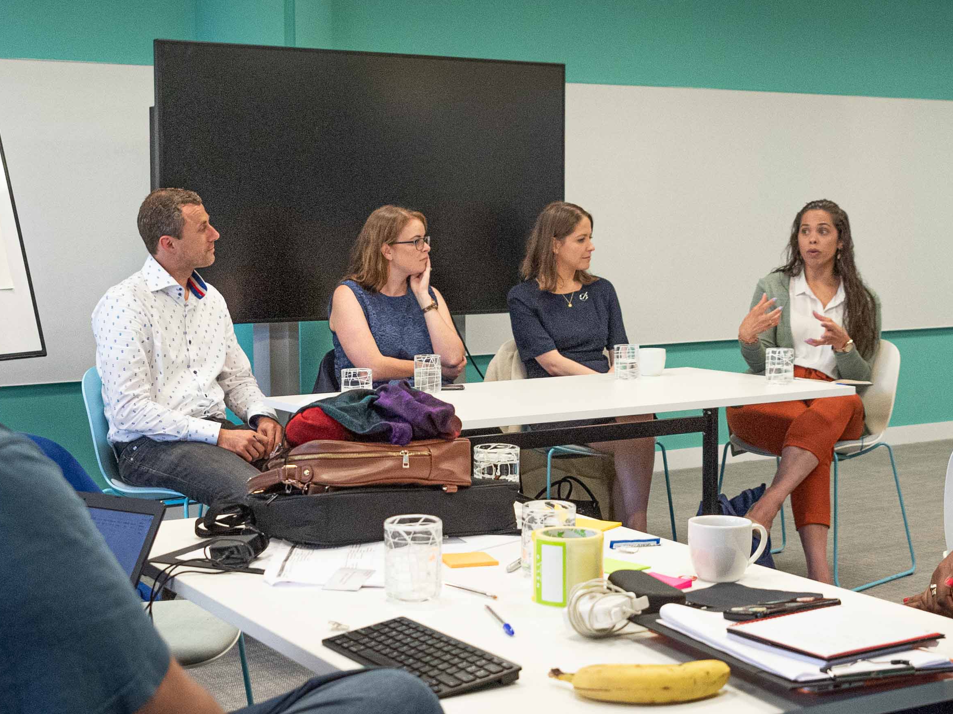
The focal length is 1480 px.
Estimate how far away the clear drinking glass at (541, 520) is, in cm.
243.4
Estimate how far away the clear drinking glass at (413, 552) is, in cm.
208.6
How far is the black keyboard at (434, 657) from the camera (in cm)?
177.5
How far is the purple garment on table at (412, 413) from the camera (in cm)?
272.7
